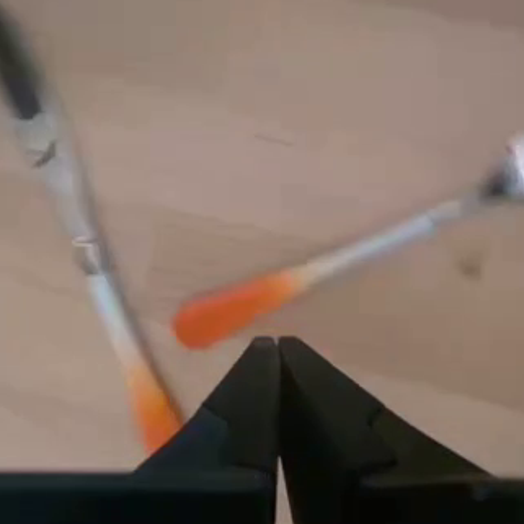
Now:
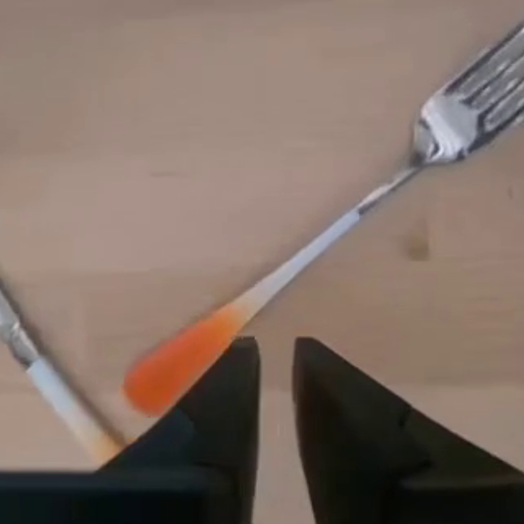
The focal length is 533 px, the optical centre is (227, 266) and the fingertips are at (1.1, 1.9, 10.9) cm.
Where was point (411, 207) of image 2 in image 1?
[479, 229]
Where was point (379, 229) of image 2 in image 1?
[446, 242]
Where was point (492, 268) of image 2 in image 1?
out of view
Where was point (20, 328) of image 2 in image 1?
[91, 240]
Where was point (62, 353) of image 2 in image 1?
[122, 273]
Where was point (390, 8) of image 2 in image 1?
[516, 42]
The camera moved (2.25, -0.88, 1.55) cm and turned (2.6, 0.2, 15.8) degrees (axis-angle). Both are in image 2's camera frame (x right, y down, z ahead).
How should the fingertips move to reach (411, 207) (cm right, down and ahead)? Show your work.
Same point in image 1: (479, 229)
Lens distortion: small
Corrected for the turn = (479, 229) rotated by (-2.6, -0.2, -15.8) degrees = (459, 187)
Parallax in x = 459 - 411 = 48 px
Pixels from centre = 459 - 227 = 232 px
Depth = (focal length * move right - pixels from centre * move ahead) / parallax = (533 * 2.25 - 232 * 1.55) / 48 = (1199.25 - 359.6) / 48 = 839.65 / 48 = 17.5 cm
Right of the camera = (x - centre x) * depth / focal length = (411 - 227) * 17.5 / 533 = 6.0 cm
Down from the camera = (y - centre y) * depth / focal length = (207 - 266) * 17.5 / 533 = -1.9 cm
Offset = (right, down, depth) - fingertips = (6.0, -1.9, 17.5) - (1.1, 1.9, 10.9) = (4.9, -3.8, 6.6) cm
Between the fingers? no
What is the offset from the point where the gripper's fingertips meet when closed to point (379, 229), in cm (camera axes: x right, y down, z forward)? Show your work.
Same point in image 1: (446, 242)
Lens distortion: small
Corrected for the turn = (446, 242) rotated by (-2.6, -0.2, -15.8) degrees = (432, 208)
Parallax in x = 432 - 379 = 53 px
Pixels from centre = 432 - 227 = 205 px
Depth = (focal length * move right - pixels from centre * move ahead) / parallax = (533 * 2.25 - 205 * 1.55) / 53 = (1199.25 - 317.75) / 53 = 881.5 / 53 = 16.6 cm
Right of the camera = (x - centre x) * depth / focal length = (379 - 227) * 16.6 / 533 = 4.7 cm
Down from the camera = (y - centre y) * depth / focal length = (229 - 266) * 16.6 / 533 = -1.2 cm
Offset = (right, down, depth) - fingertips = (4.7, -1.2, 16.6) - (1.1, 1.9, 10.9) = (3.6, -3.1, 5.7) cm
Between the fingers? no
